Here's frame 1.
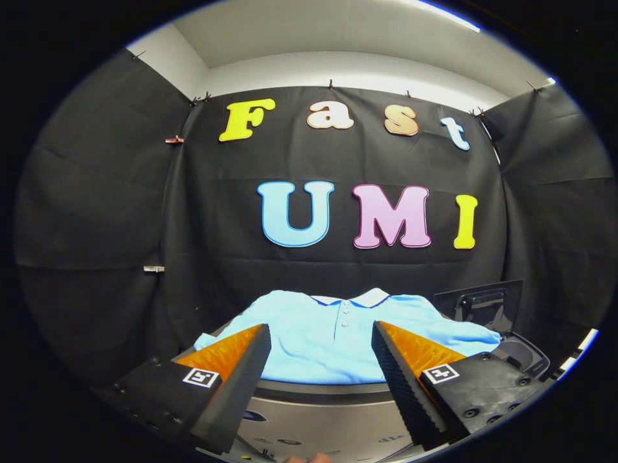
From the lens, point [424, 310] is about 273mm away.
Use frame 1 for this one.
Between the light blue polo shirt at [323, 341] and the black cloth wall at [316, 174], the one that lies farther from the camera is the black cloth wall.
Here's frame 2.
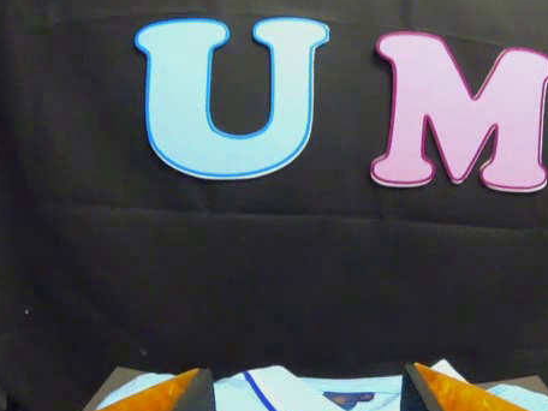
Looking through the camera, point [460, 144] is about 629mm away.
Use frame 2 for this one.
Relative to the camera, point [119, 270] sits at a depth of 711mm.
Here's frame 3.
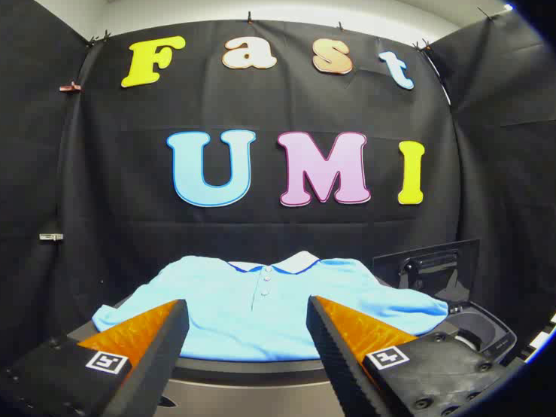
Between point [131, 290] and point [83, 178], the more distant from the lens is point [131, 290].
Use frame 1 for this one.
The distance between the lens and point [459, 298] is 420mm.
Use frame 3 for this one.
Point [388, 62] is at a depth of 889mm.
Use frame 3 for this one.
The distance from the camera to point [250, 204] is 874mm.
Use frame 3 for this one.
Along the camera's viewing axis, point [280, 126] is 861mm out.
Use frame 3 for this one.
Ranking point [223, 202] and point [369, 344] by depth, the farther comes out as point [223, 202].
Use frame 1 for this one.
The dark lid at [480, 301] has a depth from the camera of 395mm.
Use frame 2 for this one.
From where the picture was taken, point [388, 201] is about 664mm away.
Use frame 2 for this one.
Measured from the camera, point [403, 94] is 612mm away.
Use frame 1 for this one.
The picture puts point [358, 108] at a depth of 863mm.
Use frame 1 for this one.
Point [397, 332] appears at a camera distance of 114mm.
